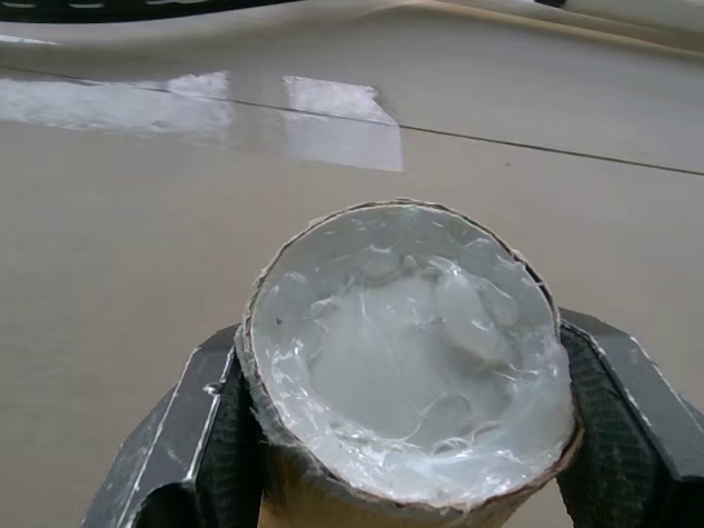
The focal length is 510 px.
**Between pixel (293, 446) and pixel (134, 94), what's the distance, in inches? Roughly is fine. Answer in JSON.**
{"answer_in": 7}

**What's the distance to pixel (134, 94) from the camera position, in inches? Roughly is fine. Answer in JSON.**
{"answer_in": 8}

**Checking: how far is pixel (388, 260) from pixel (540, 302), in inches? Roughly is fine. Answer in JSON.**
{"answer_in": 1}

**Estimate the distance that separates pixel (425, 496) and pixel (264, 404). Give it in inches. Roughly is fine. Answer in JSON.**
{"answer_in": 1}

